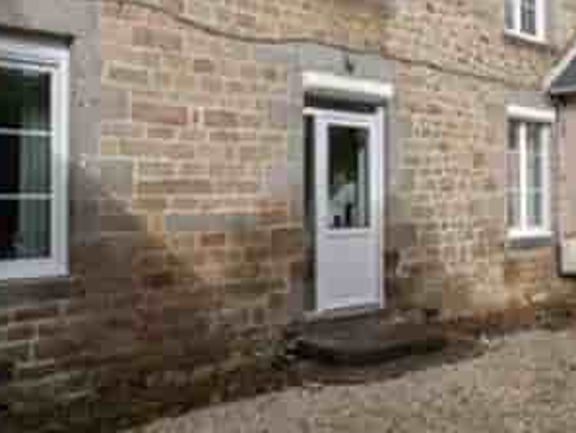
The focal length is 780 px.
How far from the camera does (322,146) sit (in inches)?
295

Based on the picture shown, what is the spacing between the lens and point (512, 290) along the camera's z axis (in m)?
9.58

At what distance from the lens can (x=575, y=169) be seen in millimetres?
9852

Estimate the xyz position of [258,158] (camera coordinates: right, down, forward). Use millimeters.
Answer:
(-228, -509, 6799)

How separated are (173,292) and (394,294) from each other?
8.84 feet

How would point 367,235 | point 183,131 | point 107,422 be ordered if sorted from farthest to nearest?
point 367,235, point 183,131, point 107,422

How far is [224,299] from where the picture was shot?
6573mm

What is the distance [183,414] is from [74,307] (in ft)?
3.46

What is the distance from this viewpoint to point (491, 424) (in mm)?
4942

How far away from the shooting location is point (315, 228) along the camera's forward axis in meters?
7.51

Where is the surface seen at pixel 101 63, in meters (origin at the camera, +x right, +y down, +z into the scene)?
(-1.30, -1.11, 5.80)

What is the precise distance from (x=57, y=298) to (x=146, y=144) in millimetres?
1249

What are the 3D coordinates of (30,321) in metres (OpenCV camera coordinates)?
(-1.65, 0.67, 5.57)

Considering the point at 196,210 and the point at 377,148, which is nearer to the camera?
the point at 196,210

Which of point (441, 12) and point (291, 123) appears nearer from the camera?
point (291, 123)

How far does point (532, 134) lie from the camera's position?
10162mm

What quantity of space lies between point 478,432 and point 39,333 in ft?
9.70

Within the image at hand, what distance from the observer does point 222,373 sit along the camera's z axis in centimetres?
651

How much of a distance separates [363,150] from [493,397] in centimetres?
317

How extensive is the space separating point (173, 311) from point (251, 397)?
0.90 m

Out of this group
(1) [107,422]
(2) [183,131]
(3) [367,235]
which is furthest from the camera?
(3) [367,235]

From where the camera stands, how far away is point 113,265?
5.92 m

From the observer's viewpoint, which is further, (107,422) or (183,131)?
(183,131)
